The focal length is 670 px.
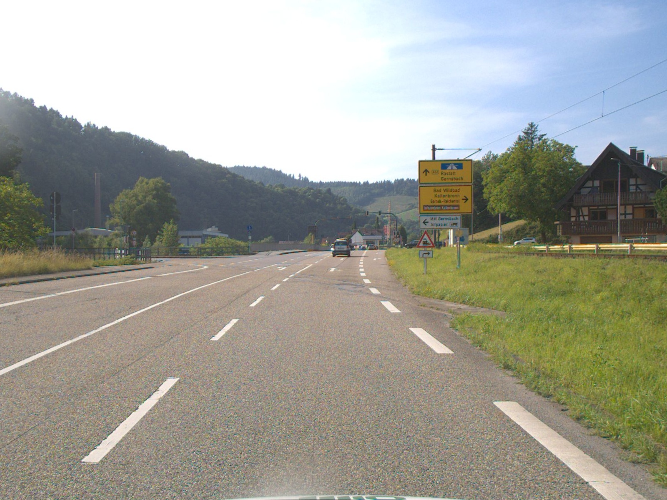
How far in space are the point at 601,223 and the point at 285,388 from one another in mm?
60747

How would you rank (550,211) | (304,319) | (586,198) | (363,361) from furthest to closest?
(550,211) → (586,198) → (304,319) → (363,361)

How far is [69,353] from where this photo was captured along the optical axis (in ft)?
27.8

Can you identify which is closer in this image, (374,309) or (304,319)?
(304,319)

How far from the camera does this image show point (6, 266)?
24771 mm

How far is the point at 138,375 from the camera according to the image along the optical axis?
7279 mm

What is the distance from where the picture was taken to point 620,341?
30.7ft

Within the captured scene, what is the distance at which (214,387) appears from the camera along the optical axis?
681 cm

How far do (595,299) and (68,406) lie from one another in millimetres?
12362

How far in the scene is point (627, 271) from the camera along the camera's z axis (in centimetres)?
1655

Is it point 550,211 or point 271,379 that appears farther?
point 550,211

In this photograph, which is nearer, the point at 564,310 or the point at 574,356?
the point at 574,356

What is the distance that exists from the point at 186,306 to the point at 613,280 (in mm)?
10001

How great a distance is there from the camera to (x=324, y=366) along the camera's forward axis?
8082 mm

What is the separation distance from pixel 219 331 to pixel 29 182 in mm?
38750

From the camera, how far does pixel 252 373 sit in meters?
7.56

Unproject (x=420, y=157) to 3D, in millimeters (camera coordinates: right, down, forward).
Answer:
(3749, -3804, 29129)

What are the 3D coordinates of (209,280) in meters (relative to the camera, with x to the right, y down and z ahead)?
(-4.39, 1.03, 23.62)

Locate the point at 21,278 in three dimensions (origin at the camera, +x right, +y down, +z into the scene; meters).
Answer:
(-10.73, 0.92, 22.91)

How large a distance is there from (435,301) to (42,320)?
935 centimetres

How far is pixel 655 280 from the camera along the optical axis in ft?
48.3

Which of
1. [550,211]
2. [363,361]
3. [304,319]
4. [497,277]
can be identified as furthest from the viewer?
[550,211]

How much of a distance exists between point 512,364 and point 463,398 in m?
2.15
